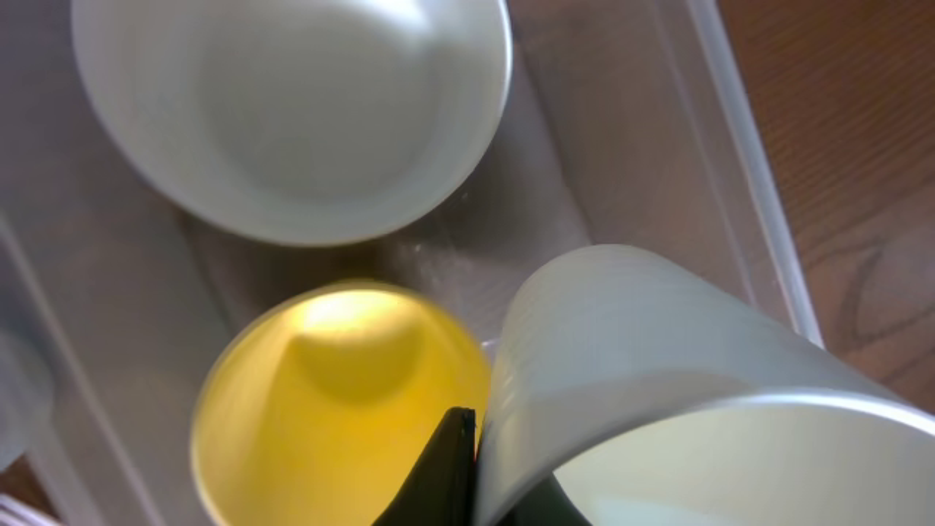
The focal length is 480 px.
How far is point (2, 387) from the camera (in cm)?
18.1
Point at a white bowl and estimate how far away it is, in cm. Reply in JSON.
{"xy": [300, 111], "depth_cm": 18.6}
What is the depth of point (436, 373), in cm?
19.9
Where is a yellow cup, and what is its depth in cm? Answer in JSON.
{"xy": [339, 379], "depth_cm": 19.8}
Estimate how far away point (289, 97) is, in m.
0.185
